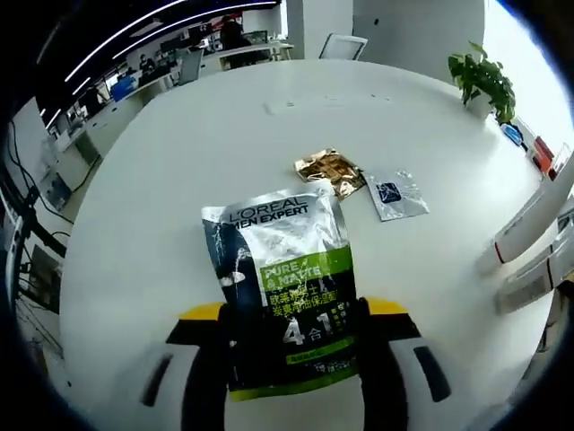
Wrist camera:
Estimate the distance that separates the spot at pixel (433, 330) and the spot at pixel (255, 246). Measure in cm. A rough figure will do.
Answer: ~17 cm
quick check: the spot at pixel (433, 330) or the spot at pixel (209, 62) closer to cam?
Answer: the spot at pixel (433, 330)
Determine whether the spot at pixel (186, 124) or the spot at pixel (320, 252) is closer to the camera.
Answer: the spot at pixel (320, 252)
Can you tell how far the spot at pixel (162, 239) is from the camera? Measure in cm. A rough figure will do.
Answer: ~16 cm
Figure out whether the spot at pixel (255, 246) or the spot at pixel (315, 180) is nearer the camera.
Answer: the spot at pixel (255, 246)
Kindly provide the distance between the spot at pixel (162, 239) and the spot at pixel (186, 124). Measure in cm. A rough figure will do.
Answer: ~26 cm
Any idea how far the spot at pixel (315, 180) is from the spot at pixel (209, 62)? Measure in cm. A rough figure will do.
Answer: ~210 cm
